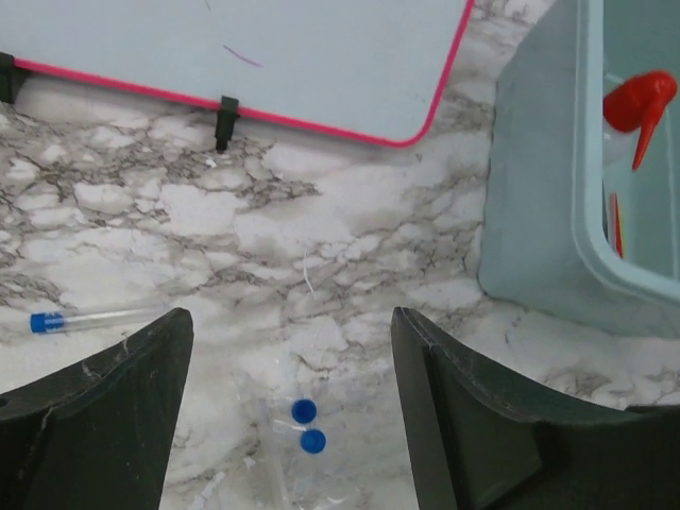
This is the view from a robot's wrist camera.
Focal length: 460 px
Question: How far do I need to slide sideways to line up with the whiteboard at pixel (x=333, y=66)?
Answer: right: 0.8 in

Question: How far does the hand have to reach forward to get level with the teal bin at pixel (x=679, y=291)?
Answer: approximately 2.8 in

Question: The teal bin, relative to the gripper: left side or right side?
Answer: right

